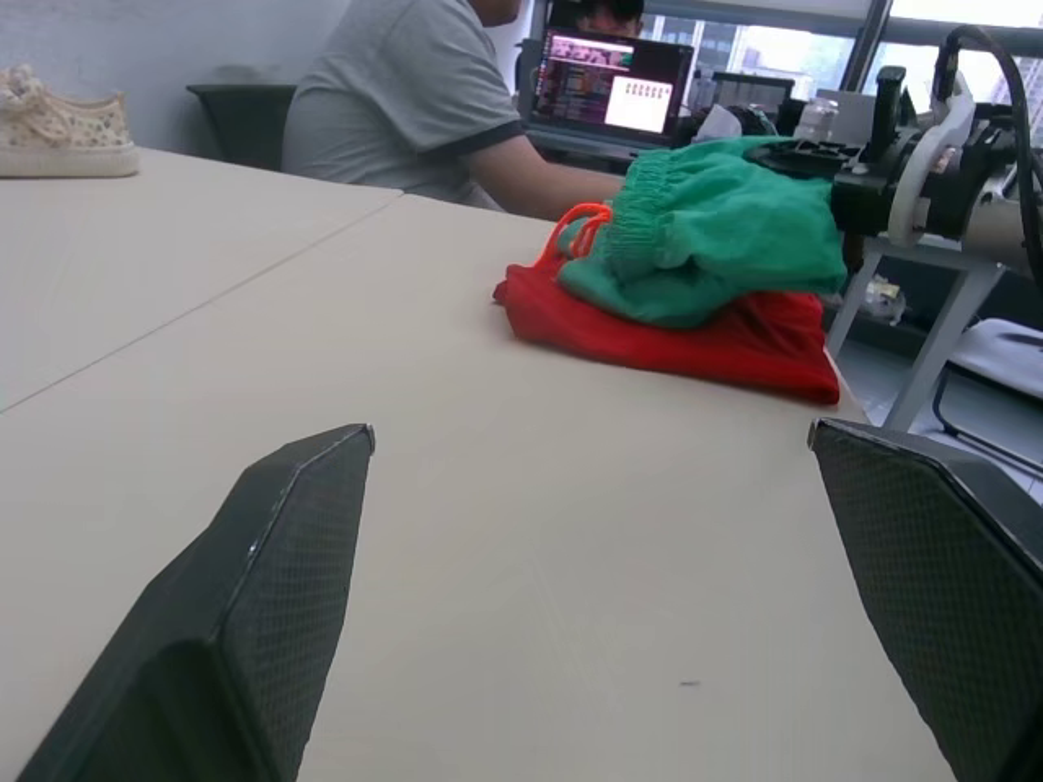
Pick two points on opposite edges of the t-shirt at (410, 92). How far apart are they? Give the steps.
Real span ≈ 30.6 cm
Opposite edges: (307, 75), (515, 110)
Span in the image = sqrt((515 - 307)^2 + (110 - 75)^2) = 211 px
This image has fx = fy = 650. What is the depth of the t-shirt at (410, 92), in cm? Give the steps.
Depth = focal length * real span / span in the image = 650 * 30.6 / 211 = 94.3 cm
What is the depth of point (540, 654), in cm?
18.4
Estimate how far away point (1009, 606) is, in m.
0.06
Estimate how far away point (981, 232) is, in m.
0.34
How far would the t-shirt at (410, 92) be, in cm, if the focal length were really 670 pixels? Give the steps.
Depth = focal length * real span / span in the image = 670 * 30.6 / 211 = 97.2 cm
